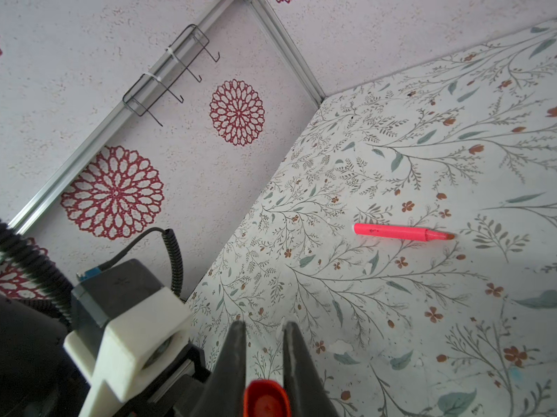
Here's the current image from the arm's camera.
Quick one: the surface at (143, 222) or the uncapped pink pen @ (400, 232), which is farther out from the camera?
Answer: the surface at (143, 222)
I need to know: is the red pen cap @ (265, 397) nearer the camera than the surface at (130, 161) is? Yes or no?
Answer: yes
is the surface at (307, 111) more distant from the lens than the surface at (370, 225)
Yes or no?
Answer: yes
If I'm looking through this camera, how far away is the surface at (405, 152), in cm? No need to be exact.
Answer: 39 centimeters
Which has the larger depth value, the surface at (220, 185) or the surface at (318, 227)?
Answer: the surface at (220, 185)
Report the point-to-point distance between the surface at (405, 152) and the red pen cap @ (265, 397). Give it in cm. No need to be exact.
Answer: 41 centimeters
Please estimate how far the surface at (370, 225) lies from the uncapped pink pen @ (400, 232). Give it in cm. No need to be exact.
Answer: 4 centimeters
